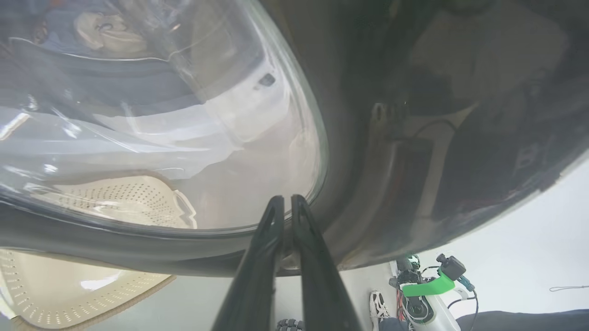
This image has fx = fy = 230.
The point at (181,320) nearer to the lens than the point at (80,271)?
no

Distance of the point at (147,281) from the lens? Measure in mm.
about 453 mm

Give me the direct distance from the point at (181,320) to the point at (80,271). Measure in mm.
about 244 mm

